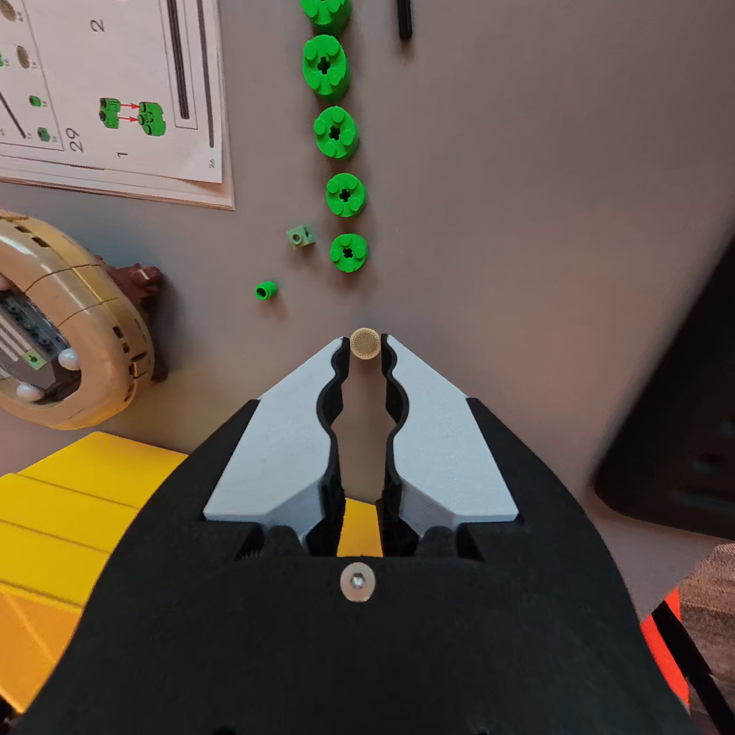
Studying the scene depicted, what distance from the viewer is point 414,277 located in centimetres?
14.6

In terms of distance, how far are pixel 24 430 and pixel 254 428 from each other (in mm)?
296

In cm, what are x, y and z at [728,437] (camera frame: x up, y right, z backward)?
(-3.0, 15.5, -13.2)

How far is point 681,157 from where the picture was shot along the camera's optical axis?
11.1cm

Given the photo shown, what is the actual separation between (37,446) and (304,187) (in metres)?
0.308

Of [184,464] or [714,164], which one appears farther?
[714,164]

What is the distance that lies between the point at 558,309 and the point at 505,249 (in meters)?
0.037

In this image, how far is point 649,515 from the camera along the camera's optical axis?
15.8 cm

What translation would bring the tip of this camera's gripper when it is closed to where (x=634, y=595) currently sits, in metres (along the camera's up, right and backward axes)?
(-0.171, 0.183, -0.058)

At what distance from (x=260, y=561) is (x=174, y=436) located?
20.8cm

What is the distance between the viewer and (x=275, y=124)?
12.8 centimetres

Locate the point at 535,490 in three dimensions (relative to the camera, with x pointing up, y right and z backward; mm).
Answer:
(-27, 37, -68)

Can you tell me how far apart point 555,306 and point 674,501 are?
4.50 inches

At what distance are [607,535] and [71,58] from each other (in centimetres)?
36.6

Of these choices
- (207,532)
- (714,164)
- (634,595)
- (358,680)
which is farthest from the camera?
(634,595)

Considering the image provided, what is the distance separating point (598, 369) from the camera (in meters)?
0.149

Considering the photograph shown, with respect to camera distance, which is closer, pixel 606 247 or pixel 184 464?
pixel 184 464

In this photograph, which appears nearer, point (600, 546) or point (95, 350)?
point (600, 546)

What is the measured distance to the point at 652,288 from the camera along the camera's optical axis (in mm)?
131

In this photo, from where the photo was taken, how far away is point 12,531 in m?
0.154

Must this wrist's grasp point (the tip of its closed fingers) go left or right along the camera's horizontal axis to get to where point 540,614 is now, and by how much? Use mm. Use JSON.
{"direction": "right", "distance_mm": 27}

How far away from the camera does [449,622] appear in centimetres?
4.6

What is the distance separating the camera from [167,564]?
56mm

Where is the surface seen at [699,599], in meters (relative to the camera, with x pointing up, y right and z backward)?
(-0.853, 1.221, -1.133)

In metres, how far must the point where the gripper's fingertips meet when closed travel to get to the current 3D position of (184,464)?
0.097

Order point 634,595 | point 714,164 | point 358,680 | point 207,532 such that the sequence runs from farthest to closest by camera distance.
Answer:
1. point 634,595
2. point 714,164
3. point 207,532
4. point 358,680

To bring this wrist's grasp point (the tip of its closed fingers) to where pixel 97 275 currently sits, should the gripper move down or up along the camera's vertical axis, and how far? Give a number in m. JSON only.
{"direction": "up", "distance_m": 0.025}
